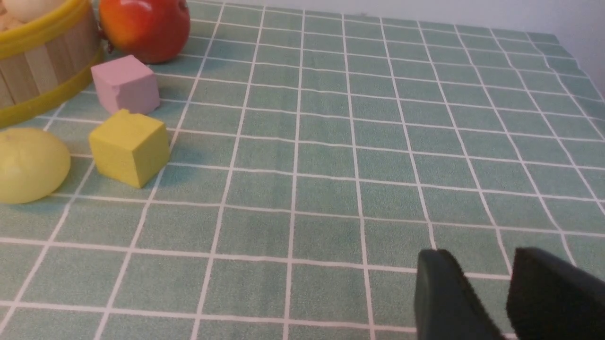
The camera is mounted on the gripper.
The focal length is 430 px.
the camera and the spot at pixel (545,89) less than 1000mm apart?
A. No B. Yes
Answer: B.
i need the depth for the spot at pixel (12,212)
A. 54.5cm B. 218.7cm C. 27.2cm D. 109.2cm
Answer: C.
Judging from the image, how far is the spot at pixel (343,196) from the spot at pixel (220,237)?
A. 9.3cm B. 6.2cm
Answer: A.
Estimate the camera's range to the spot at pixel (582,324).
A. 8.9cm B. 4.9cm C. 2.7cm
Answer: A.
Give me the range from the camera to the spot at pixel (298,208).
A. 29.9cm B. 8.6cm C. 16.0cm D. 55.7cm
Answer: A.
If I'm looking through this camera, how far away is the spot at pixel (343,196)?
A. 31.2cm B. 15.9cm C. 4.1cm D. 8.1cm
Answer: A.
